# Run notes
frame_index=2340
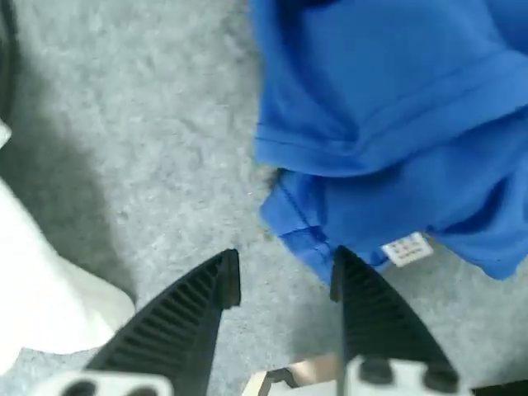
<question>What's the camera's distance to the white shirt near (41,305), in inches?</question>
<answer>7 inches</answer>
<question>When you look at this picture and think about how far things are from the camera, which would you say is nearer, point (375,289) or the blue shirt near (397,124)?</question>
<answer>Point (375,289)</answer>
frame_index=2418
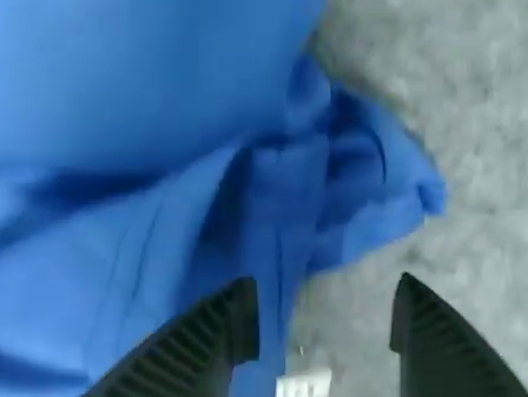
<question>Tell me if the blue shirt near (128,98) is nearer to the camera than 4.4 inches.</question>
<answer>No</answer>
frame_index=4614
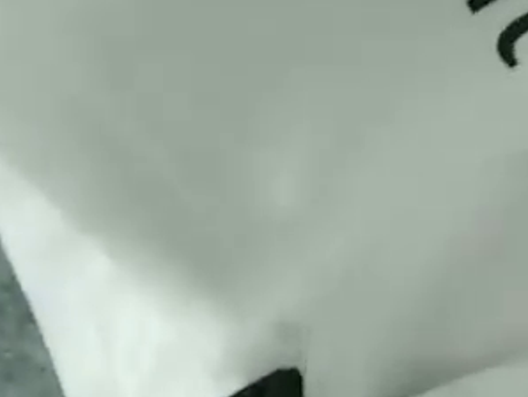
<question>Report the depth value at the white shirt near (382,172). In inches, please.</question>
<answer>6 inches</answer>
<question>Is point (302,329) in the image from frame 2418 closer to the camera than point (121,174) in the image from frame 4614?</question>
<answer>No</answer>
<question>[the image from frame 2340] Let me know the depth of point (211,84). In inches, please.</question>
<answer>8 inches</answer>
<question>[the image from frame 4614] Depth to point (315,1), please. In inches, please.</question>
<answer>5 inches</answer>
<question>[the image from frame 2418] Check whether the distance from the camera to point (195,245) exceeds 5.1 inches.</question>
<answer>Yes</answer>
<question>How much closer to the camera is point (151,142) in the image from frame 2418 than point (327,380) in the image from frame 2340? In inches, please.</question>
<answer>3 inches</answer>
